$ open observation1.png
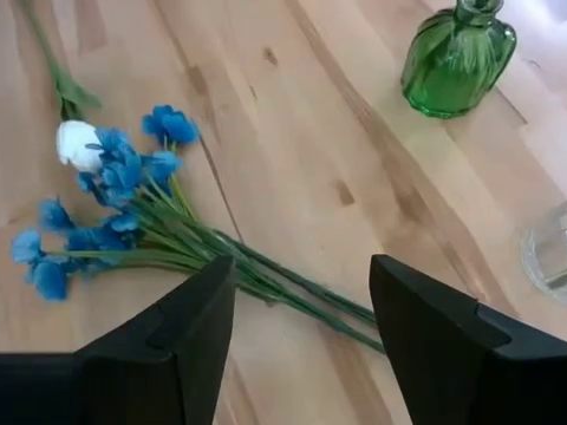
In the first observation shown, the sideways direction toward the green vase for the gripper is right.
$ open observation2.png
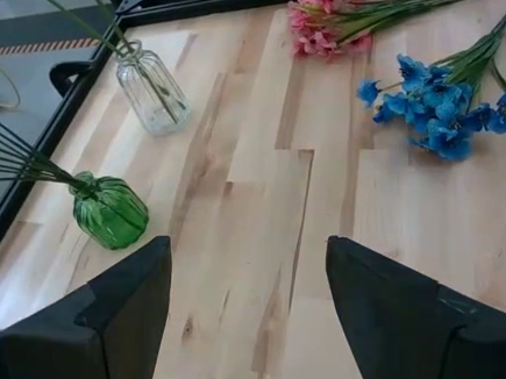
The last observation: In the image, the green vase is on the left.
